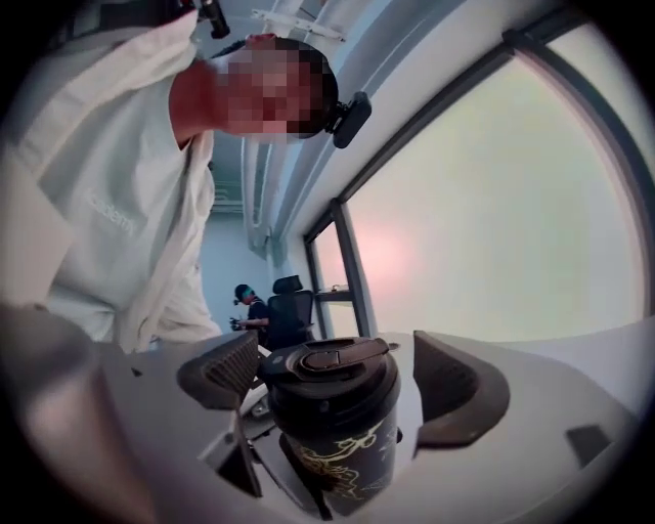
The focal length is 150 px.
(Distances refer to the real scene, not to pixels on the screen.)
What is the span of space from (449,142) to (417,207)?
15.88 inches

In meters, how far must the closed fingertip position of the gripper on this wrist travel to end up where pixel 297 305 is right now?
1.491

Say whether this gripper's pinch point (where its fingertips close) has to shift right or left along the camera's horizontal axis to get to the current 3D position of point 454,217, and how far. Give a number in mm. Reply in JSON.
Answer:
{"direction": "right", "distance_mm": 631}

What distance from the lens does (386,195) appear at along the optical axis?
1009 millimetres

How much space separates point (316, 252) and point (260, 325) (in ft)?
3.805

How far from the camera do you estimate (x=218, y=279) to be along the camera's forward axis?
2.470 meters

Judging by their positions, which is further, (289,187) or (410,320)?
(289,187)

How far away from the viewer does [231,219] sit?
107.89 inches

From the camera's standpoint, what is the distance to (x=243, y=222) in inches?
110.81

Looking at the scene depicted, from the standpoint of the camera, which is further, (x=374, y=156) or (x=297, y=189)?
(x=297, y=189)

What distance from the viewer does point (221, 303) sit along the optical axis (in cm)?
240.9

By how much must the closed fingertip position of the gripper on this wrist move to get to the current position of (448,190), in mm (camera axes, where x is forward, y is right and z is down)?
(528, 616, -399)

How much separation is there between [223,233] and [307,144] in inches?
98.13

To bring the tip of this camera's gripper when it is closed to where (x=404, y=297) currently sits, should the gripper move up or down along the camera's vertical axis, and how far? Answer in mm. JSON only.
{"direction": "down", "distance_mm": 200}

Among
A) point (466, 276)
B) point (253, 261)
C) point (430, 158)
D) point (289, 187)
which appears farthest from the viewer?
point (253, 261)

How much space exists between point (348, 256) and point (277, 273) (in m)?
1.681

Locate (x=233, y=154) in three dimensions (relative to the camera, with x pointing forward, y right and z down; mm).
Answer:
(1873, -1440, -1595)

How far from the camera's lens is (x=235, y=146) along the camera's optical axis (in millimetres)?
1762

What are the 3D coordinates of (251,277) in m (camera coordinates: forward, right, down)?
(2.694, -1.438, 0.353)

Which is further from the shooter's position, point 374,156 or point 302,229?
point 302,229

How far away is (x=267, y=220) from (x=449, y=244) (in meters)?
2.037

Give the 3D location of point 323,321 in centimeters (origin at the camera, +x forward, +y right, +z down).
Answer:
(202.0, -6.5, 85.8)

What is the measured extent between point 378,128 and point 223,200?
276.2cm

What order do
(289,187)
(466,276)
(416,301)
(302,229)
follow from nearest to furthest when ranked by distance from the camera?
1. (466,276)
2. (416,301)
3. (289,187)
4. (302,229)

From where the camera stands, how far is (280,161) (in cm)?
108.5

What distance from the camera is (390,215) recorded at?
1000 mm

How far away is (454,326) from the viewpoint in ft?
2.110
